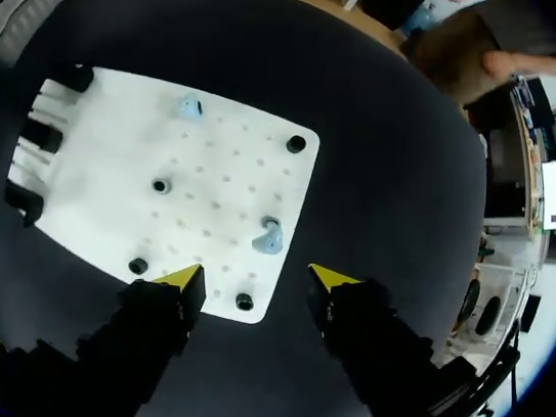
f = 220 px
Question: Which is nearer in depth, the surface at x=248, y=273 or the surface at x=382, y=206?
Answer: The surface at x=248, y=273

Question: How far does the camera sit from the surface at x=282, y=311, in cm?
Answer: 16.6 centimetres

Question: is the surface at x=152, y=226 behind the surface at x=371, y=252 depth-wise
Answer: No

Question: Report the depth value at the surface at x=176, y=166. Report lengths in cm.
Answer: 14.0 centimetres

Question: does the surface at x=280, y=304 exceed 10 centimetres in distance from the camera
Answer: Yes

